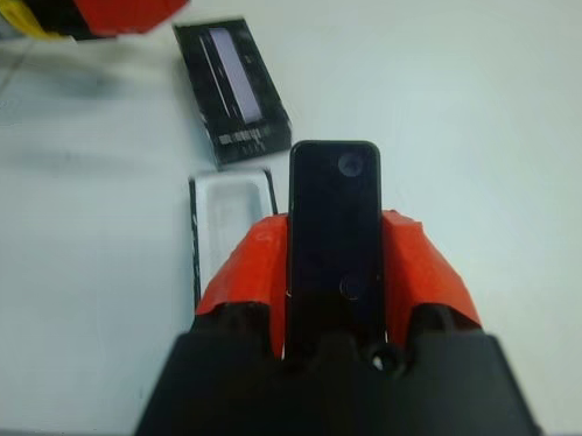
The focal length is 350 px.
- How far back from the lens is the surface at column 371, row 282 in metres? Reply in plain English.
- Looks like 0.103 metres.
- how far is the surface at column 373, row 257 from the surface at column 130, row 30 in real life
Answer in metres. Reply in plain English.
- Approximately 0.194 metres.
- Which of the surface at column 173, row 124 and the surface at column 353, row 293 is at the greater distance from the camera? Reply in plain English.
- The surface at column 173, row 124, by depth.
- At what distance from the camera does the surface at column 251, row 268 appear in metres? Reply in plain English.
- 0.087 metres, roughly.
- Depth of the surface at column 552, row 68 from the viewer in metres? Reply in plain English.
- I'd say 0.300 metres.
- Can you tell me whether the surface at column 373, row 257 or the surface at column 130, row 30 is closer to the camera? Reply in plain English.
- The surface at column 373, row 257 is in front.
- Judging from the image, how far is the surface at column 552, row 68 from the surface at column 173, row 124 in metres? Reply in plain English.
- I get 0.325 metres.
